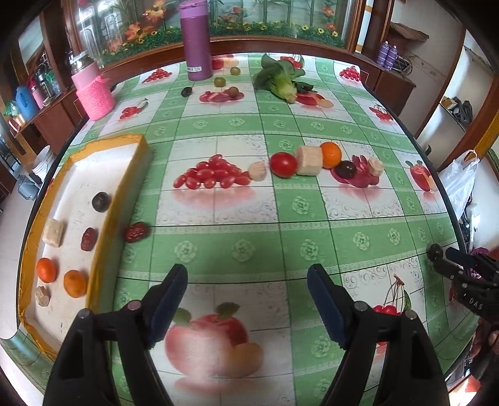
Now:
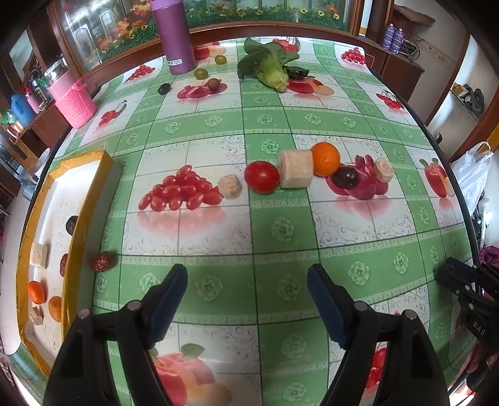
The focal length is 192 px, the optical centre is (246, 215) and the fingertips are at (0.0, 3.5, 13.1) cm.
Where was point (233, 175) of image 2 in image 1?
[260, 162]
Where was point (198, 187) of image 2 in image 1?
[230, 172]
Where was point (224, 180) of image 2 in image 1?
[254, 166]
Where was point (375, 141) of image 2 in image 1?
[367, 145]
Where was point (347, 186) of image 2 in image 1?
[347, 177]
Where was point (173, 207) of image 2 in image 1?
[208, 186]
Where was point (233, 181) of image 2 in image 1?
[262, 166]
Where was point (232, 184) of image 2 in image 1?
[261, 169]
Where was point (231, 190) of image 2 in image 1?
[261, 172]
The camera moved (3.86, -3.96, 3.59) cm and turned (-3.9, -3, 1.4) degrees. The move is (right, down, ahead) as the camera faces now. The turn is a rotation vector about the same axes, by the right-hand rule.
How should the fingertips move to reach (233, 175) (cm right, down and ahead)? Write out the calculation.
In image 1: (260, 162)
Lens distortion: small
With the camera's turn undone = (260, 162) rotated by (3.9, 3, -1.4) degrees = (269, 147)
Shift in x = 269 - 233 = 36 px
Pixels from centre = 269 - 246 = 23 px
Depth = (focal length * move right - pixels from centre * move ahead) / shift = (192 * 3.86 - 23 * 3.59) / 36 = (741.12 - 82.57) / 36 = 658.55 / 36 = 18.3 cm
Right of the camera = (x - centre x) * depth / focal length = (233 - 246) * 18.3 / 192 = -1.2 cm
Down from the camera = (y - centre y) * depth / focal length = (175 - 215) * 18.3 / 192 = -3.8 cm
Offset = (right, down, depth) - fingertips = (-1.2, -3.8, 18.3) - (0.0, 3.5, 13.1) = (-1.2, -7.3, 5.2) cm
Between the fingers? no
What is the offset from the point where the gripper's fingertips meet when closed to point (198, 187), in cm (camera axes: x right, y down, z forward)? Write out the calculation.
In image 1: (230, 172)
Lens distortion: small
With the camera's turn undone = (230, 172) rotated by (3.9, 3, -1.4) degrees = (239, 158)
Shift in x = 239 - 198 = 41 px
Pixels from centre = 239 - 246 = -7 px
Depth = (focal length * move right - pixels from centre * move ahead) / shift = (192 * 3.86 - (-7) * 3.59) / 41 = (741.12 - (-25.13)) / 41 = 766.25 / 41 = 18.7 cm
Right of the camera = (x - centre x) * depth / focal length = (198 - 246) * 18.7 / 192 = -4.7 cm
Down from the camera = (y - centre y) * depth / focal length = (187 - 215) * 18.7 / 192 = -2.7 cm
Offset = (right, down, depth) - fingertips = (-4.7, -2.7, 18.7) - (0.0, 3.5, 13.1) = (-4.7, -6.2, 5.6) cm
Between the fingers? no
